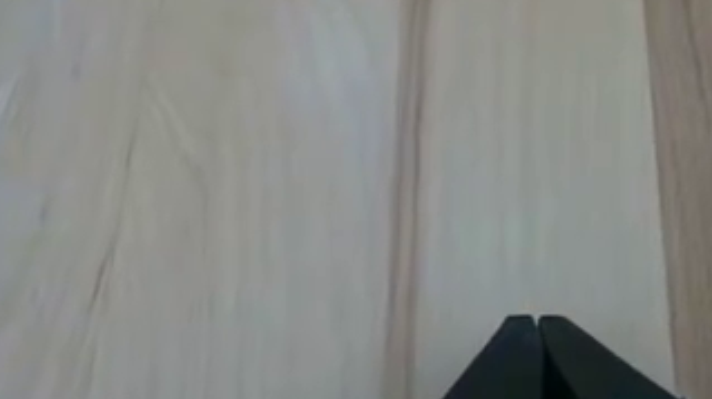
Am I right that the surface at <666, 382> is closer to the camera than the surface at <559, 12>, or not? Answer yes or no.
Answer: Yes
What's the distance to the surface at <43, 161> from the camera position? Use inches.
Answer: Estimated at 5.3 inches.
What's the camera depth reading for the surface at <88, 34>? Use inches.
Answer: About 5.6 inches from the camera.
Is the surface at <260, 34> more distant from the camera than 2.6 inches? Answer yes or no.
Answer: Yes
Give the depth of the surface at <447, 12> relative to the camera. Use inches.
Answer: 5.4 inches or so.
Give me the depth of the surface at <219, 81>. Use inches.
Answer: It's about 5.3 inches away.
